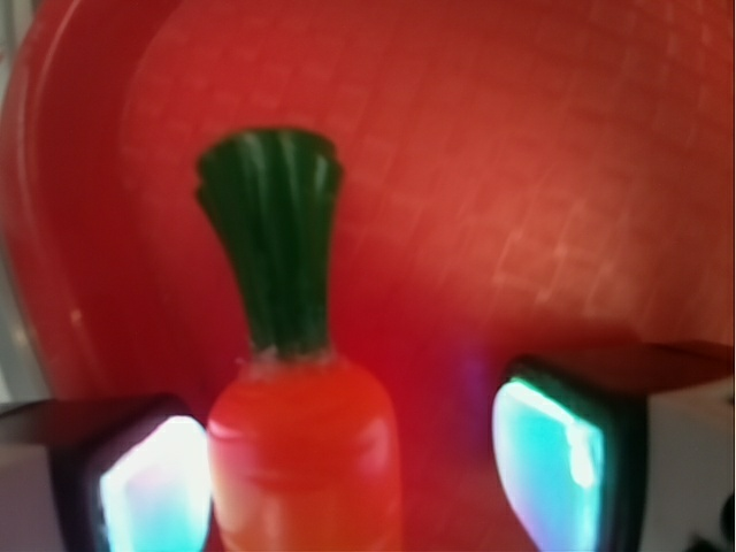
> Pixel 50,51 is how far from the camera (metres)? Just the number.
0.072
> How far is pixel 27,289 from me, looking through this camera (metres)? Just the number.
0.071
> Along the viewing direction, how far away is pixel 45,116 (metres)? Just the number.
0.073
> distance from camera to pixel 76,382 (metres)? Just the number.
0.071
> distance pixel 59,102 and pixel 76,382
In metres, please. Just the number.
0.058
